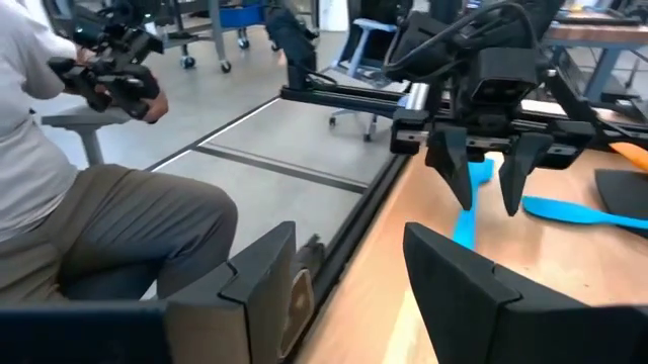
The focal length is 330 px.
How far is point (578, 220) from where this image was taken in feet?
1.024

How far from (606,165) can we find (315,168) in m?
1.644

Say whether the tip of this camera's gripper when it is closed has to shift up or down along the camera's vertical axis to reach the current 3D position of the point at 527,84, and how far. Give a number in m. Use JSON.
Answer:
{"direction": "up", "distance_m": 0.101}

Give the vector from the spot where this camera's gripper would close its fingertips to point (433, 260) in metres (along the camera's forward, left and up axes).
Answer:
(-0.025, -0.018, -0.002)

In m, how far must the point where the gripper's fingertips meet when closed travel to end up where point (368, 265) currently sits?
0.180

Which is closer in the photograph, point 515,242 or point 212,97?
point 515,242

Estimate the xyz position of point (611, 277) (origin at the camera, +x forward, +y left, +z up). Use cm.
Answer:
(26.1, -23.1, -7.8)

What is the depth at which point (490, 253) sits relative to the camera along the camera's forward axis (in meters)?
0.286

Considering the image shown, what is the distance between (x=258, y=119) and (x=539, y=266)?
2.554m

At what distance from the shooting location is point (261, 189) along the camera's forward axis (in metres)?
1.816

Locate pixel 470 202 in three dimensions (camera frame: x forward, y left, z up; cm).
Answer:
(31.2, -14.0, -2.1)

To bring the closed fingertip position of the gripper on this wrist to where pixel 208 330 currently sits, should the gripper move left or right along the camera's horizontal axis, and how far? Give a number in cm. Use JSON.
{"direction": "left", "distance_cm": 2.6}

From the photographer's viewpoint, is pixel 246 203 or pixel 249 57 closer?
pixel 246 203

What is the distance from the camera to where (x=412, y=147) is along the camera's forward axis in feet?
1.162

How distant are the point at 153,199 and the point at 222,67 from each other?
3.627 m

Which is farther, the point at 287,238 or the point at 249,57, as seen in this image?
the point at 249,57

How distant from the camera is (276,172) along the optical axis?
1969 millimetres

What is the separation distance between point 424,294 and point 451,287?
1.6cm

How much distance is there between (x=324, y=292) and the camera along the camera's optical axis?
0.254m

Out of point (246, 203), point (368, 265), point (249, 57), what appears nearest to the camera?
point (368, 265)

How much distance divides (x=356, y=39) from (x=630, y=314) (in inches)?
86.59

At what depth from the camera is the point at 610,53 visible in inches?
51.86

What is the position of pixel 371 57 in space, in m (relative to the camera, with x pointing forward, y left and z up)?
(2.058, -0.301, 0.779)

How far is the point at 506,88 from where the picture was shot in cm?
28.8

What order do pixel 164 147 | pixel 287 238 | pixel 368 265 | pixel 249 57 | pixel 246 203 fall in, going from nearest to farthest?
pixel 287 238
pixel 368 265
pixel 246 203
pixel 164 147
pixel 249 57

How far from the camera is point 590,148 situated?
1.448ft

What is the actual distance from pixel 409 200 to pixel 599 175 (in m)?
0.222
